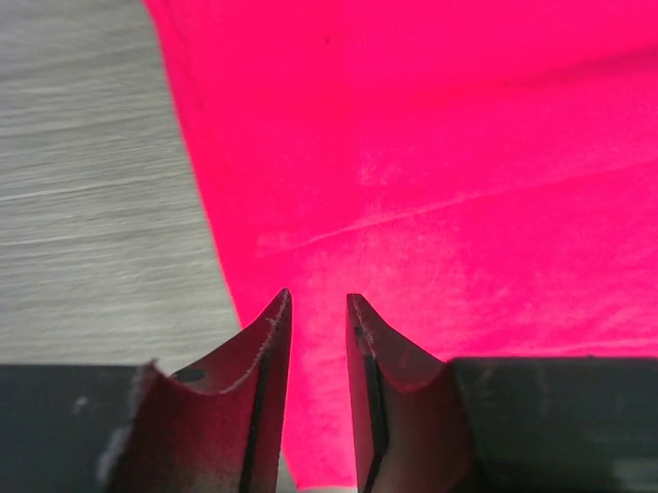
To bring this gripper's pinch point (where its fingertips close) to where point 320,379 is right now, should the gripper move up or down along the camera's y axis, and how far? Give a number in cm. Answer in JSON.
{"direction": "down", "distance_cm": 6.2}

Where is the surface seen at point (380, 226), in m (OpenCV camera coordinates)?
(0.025, -0.011, 0.202)

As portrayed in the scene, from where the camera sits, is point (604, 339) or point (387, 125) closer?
point (387, 125)

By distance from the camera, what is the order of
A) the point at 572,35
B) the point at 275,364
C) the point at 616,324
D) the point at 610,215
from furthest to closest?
the point at 616,324 > the point at 610,215 > the point at 572,35 > the point at 275,364

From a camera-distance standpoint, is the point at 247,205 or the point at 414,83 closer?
the point at 414,83

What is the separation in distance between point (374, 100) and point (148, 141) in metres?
0.104

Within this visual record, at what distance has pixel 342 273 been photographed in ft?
0.702

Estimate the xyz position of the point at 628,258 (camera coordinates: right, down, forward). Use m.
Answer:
(0.156, 0.005, 0.208)

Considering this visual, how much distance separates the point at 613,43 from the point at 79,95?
22.7cm

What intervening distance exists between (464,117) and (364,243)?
0.075m

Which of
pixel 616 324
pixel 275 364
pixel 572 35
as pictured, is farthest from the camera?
pixel 616 324

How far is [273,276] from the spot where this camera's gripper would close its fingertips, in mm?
71

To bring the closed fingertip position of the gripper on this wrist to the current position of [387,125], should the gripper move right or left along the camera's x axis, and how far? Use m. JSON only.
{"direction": "right", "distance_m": 0.029}

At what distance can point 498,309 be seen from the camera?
0.733 feet

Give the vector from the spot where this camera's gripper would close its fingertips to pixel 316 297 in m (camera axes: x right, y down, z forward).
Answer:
(-0.004, 0.008, 0.072)

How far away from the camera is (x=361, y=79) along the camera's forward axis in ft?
0.560

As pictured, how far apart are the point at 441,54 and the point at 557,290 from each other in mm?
139

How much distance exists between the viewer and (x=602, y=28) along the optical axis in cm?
16.1

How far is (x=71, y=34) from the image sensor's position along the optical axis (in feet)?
0.538

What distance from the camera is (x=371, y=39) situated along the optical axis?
16.3 cm

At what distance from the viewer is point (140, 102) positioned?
176 mm

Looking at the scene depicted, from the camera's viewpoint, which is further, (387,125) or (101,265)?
(101,265)

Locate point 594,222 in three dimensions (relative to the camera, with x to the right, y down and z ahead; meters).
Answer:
(0.132, -0.013, 0.199)

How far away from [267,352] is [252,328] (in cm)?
1.9

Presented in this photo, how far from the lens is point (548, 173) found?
188 mm

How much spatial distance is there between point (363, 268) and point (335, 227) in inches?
1.09

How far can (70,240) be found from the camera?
0.678 feet
